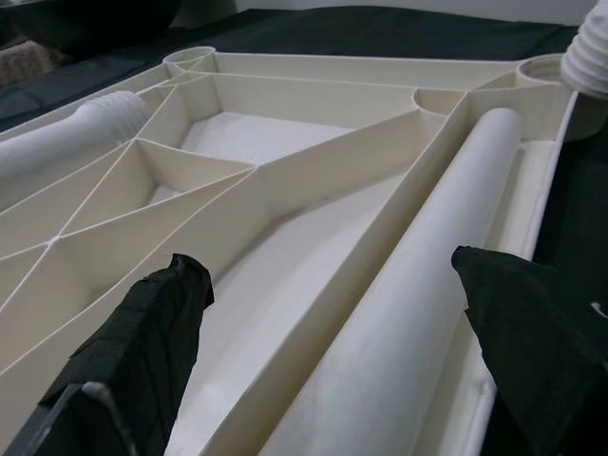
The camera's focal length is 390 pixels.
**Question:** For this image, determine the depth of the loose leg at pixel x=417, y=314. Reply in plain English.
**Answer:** The camera depth at the loose leg at pixel x=417, y=314 is 4.7 in.

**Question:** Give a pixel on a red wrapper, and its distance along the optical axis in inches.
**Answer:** I don't see the red wrapper anywhere in the frame.

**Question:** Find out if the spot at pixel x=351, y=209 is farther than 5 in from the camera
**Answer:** yes

